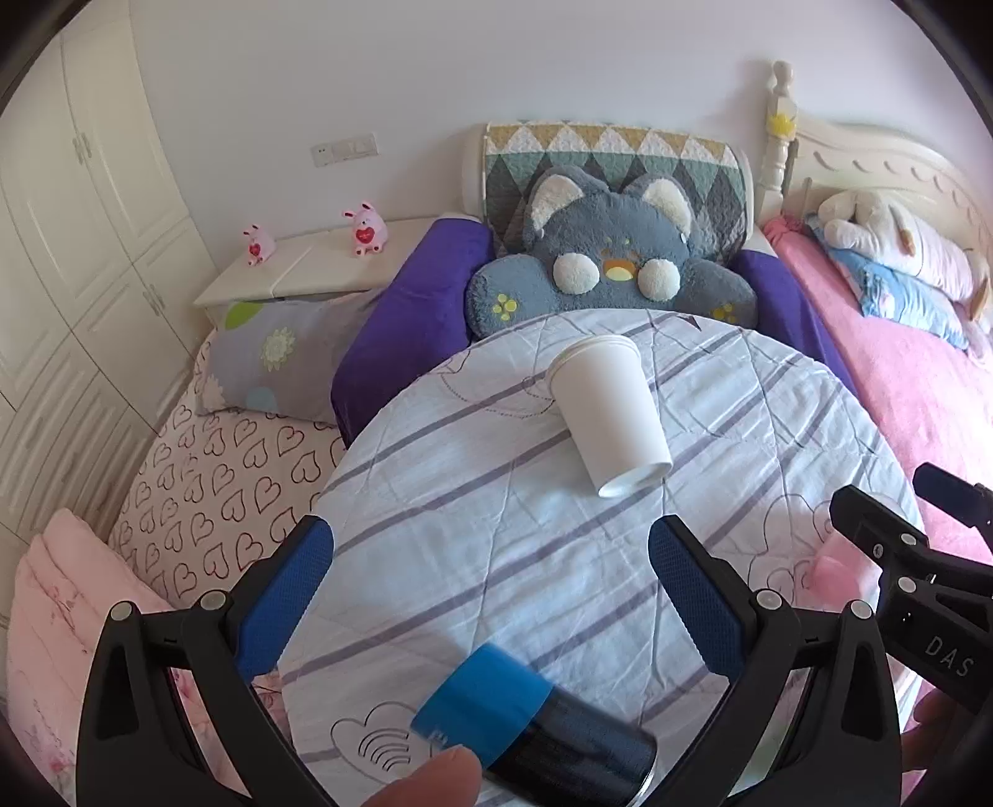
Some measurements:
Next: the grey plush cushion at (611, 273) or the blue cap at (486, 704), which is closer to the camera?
Pretty sure it's the blue cap.

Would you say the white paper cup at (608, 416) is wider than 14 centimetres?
No

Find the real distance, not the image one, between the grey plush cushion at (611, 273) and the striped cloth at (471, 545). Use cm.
I get 67.8 centimetres.

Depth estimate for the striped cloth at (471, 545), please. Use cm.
I'd say 23.8 centimetres.

